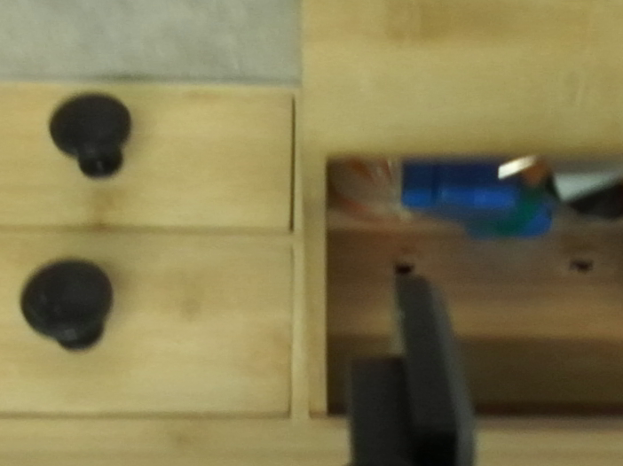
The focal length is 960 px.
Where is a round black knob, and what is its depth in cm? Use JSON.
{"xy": [68, 291], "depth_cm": 33.0}
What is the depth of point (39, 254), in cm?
36.3
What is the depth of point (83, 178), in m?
0.382
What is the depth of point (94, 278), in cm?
33.3
